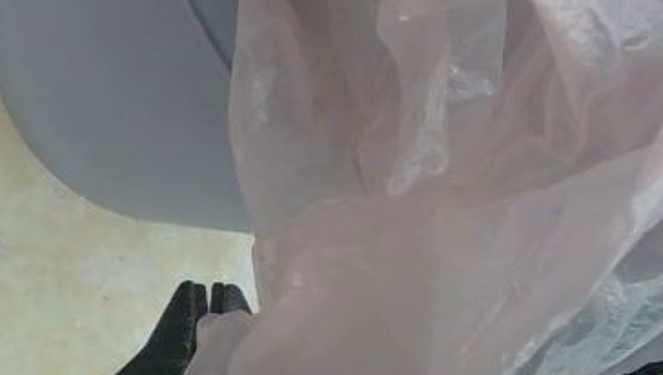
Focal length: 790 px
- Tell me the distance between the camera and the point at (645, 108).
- 12.1 cm
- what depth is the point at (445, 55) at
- 12.8 cm
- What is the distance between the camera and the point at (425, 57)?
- 12.9 cm
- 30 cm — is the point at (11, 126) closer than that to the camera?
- no
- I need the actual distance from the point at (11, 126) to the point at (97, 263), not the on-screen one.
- 8.1 cm
